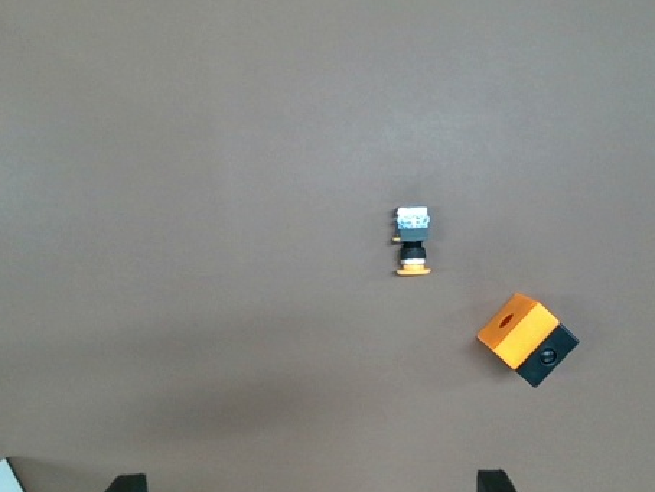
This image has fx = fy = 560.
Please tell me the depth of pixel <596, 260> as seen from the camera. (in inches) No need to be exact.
Depth: 26 inches.
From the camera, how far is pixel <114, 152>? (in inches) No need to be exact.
Looks like 26 inches.
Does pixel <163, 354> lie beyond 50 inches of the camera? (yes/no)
No.
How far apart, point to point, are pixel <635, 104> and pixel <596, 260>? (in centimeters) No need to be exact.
Somewhere around 18 centimeters.
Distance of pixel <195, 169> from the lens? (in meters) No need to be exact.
Around 0.65 meters.
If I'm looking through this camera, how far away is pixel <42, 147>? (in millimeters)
Estimated at 649 millimeters.
